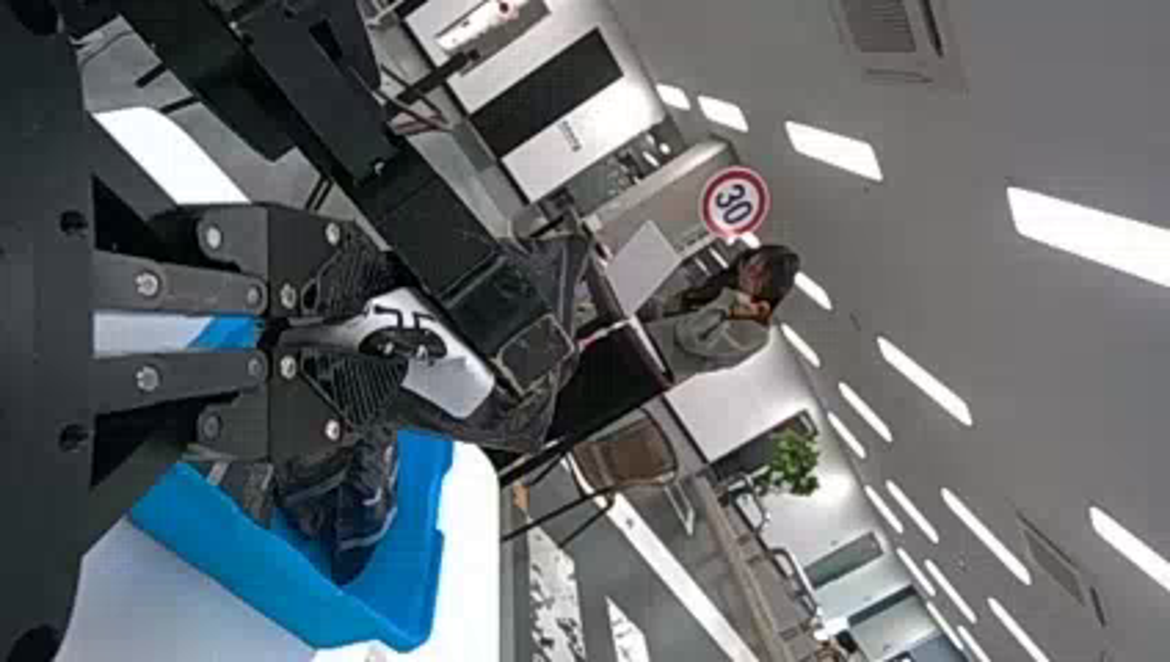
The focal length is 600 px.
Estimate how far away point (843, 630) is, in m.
7.209
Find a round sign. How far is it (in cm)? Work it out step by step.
Location: (738, 199)
Edge pixels: (735, 166), (735, 235)
Size in the image = 235 - 166 = 69 px
Real size ~ 41.5 cm
Depth = focal length * real size / size in the image = 600 * 41.5 / 69 = 360.9 cm
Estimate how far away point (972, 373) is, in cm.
407.8
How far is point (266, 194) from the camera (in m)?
2.377
